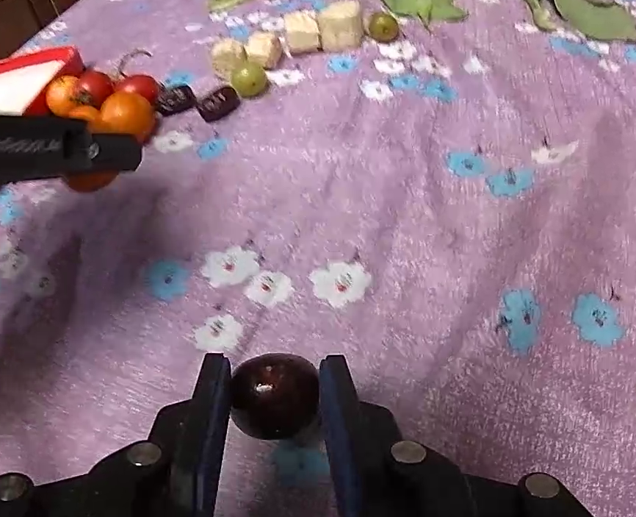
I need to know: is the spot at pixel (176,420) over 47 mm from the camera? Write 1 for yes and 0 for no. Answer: 1
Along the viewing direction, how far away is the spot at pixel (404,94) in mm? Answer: 267 mm
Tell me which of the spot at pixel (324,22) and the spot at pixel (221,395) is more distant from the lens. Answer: The spot at pixel (324,22)
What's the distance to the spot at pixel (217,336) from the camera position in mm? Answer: 176 mm
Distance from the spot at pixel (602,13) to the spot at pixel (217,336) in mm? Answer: 439 mm
